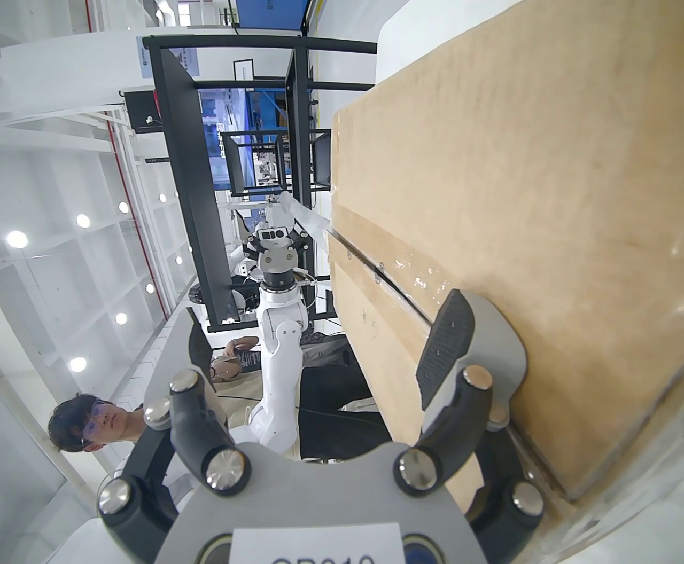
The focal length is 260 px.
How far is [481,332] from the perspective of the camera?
78 millimetres

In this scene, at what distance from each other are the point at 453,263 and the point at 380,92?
0.118 meters

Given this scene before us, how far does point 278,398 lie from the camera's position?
54.2cm

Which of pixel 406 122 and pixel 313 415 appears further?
pixel 313 415

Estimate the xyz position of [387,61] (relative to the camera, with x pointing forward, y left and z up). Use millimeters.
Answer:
(460, -103, 421)

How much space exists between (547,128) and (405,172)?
0.078m

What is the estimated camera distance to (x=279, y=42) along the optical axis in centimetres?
60.8

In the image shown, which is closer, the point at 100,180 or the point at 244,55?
the point at 244,55

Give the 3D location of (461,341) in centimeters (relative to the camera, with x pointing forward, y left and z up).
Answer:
(7.9, -4.0, -1.8)

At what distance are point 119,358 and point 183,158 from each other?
5116 mm

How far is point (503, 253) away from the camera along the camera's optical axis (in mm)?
81

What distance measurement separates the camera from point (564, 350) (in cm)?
6.4

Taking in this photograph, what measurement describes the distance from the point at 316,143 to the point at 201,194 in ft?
4.977

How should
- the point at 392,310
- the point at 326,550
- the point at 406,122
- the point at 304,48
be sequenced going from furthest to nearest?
1. the point at 304,48
2. the point at 392,310
3. the point at 406,122
4. the point at 326,550

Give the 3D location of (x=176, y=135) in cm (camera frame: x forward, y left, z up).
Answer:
(63.0, 39.8, 37.6)

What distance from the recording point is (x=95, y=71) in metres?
2.727

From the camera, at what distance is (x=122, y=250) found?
456.0cm

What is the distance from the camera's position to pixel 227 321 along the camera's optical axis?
92.6 cm

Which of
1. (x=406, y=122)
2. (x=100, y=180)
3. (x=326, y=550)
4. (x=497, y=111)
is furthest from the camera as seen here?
(x=100, y=180)

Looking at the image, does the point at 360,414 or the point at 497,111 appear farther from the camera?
the point at 360,414

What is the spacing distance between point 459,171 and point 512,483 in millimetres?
98

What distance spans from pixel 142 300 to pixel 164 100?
5517mm

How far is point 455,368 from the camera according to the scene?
75mm
